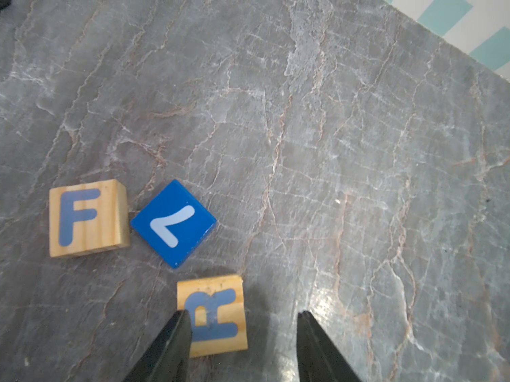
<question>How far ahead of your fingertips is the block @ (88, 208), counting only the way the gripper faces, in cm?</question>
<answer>Approx. 3 cm.</answer>
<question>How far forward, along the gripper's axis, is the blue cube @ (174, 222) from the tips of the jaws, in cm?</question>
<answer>3 cm or so.</answer>
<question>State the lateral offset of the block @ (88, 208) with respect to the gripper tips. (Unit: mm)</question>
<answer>Roughly 71 mm left.</answer>
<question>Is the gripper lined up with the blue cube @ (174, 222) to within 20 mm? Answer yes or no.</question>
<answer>no</answer>
